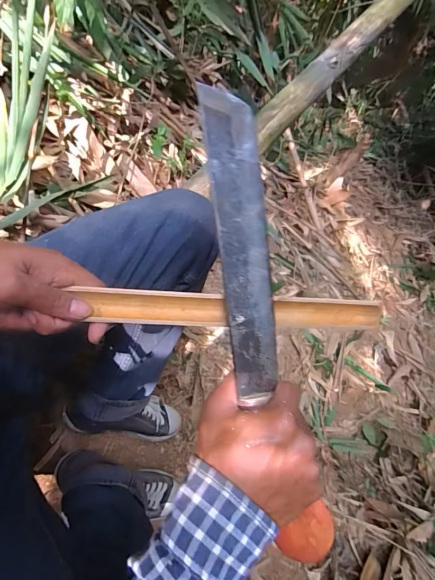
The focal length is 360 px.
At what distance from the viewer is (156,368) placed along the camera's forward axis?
2.078 ft

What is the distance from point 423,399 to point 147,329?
1527 mm

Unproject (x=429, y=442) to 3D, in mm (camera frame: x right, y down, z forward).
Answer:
(655, 476, 1121)

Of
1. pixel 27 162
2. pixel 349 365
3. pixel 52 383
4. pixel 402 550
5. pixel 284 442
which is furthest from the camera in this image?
pixel 349 365

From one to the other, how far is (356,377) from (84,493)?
122.0cm

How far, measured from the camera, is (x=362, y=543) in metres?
0.873

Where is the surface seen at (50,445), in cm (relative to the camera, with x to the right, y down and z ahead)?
(-30.0, 28.0, 60.5)

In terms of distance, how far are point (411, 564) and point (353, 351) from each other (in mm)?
832

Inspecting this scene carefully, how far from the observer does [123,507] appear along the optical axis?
1.635ft

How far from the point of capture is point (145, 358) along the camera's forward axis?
61.8 centimetres

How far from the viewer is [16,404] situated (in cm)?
39.4

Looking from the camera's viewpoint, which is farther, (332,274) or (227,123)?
(332,274)

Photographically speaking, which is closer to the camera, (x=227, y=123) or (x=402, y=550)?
(x=227, y=123)

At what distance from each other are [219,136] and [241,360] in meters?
0.178

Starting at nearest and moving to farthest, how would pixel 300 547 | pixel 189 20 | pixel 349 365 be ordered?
1. pixel 300 547
2. pixel 349 365
3. pixel 189 20

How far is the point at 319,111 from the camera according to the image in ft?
7.594

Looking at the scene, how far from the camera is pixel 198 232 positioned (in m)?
0.480

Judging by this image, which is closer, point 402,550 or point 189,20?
point 402,550

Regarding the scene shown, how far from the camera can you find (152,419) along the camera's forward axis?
70.6 cm

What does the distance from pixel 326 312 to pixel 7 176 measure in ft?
2.055

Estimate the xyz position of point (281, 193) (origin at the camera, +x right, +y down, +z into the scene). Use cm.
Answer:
(32.7, -49.7, 189.5)

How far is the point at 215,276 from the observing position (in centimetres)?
118.9

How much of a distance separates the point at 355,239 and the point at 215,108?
2000 millimetres
